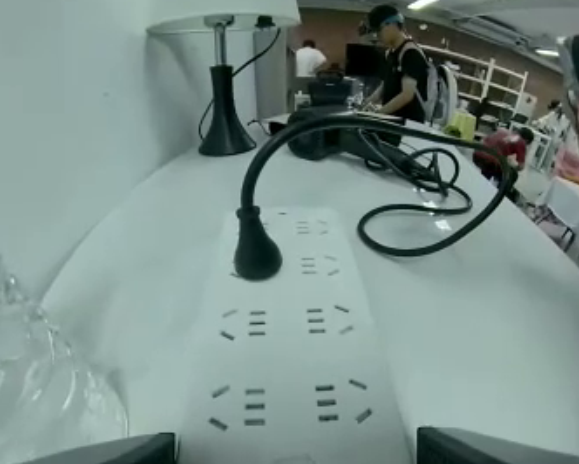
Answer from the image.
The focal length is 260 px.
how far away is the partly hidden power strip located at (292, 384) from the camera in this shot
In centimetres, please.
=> 9.3
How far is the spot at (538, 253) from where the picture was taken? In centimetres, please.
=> 22.9
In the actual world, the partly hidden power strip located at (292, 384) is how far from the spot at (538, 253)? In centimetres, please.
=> 31.1
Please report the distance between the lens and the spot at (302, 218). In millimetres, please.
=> 169
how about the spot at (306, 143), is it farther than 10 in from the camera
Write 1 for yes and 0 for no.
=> 1
